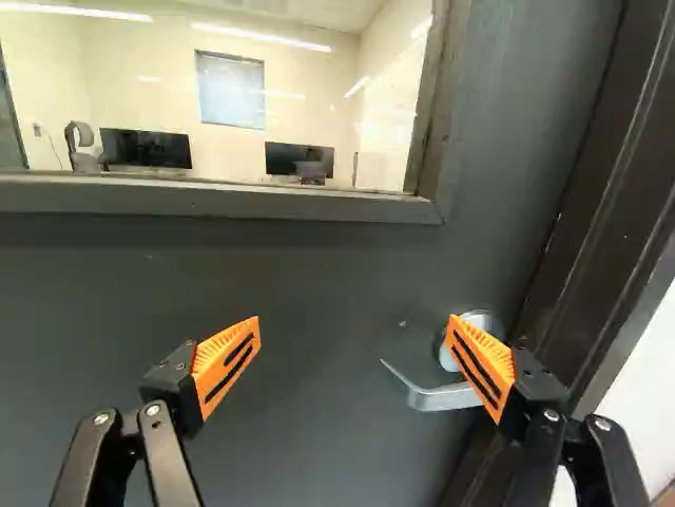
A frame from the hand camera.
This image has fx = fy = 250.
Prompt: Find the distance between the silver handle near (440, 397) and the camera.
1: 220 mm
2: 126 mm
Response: 1

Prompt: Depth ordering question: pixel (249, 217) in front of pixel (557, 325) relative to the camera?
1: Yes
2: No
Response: 1

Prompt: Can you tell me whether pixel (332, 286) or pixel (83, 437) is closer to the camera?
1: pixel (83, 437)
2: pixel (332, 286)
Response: 1

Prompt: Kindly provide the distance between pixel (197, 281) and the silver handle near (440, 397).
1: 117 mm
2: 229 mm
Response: 2

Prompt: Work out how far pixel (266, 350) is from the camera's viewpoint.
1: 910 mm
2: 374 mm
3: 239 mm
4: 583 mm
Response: 3

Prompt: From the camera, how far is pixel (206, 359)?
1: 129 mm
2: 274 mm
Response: 1

